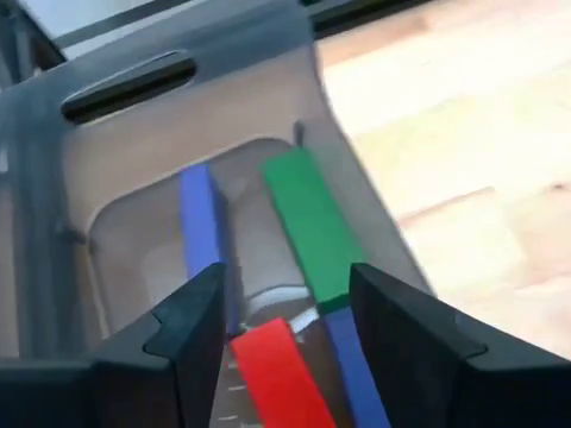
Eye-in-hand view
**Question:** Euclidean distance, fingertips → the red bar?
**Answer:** The gap is 5.7 centimeters.

